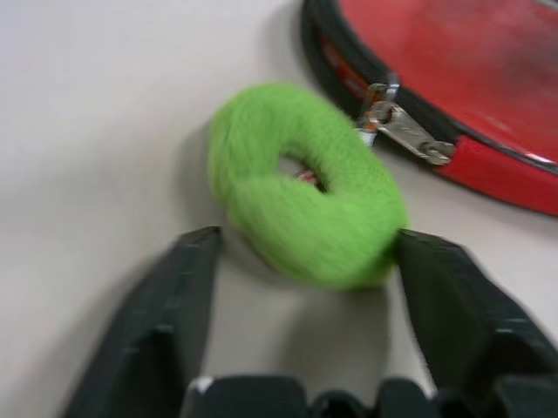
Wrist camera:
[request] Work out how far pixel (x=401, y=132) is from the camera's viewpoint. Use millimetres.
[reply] Roughly 123 mm.
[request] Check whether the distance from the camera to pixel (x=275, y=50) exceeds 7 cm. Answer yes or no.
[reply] Yes
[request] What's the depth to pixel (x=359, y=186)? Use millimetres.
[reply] Close to 105 mm.
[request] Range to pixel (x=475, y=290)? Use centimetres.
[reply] Roughly 6.9 cm from the viewpoint.
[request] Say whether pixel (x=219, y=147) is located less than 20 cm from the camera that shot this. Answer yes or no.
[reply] Yes
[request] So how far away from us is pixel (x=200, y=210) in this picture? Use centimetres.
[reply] The camera is 11.0 cm from pixel (x=200, y=210).
